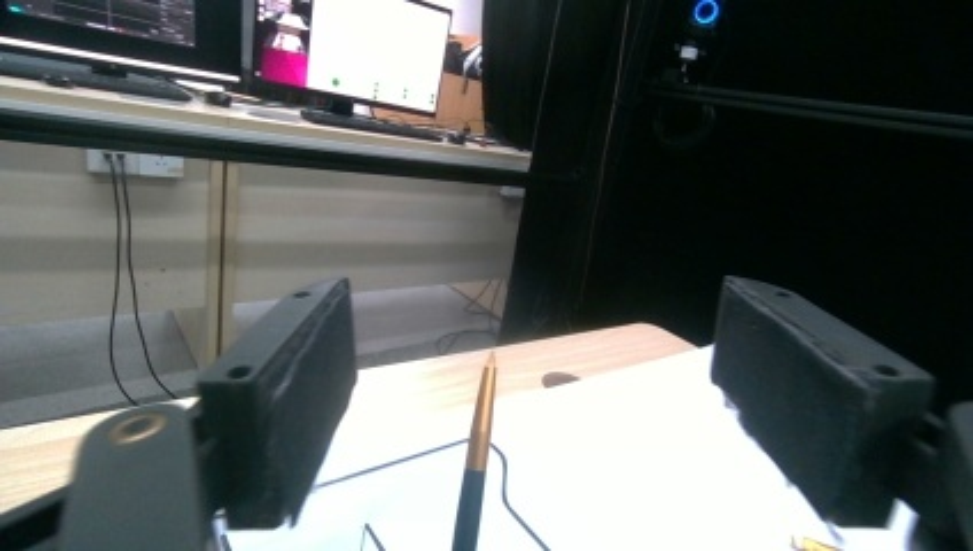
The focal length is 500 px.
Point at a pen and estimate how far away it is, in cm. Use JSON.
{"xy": [478, 451], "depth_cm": 17.2}
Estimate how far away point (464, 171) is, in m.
1.210
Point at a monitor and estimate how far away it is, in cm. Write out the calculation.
Pixel: (349, 51)
Opposite edges: (253, 57), (444, 57)
Size in the image = 444 − 253 = 191 px
Physical size ≈ 63.1 cm
Depth = focal length × physical size / size in the image = 500 × 63.1 / 191 = 165.2 cm
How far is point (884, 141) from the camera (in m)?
1.023
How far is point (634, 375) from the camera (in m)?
0.479
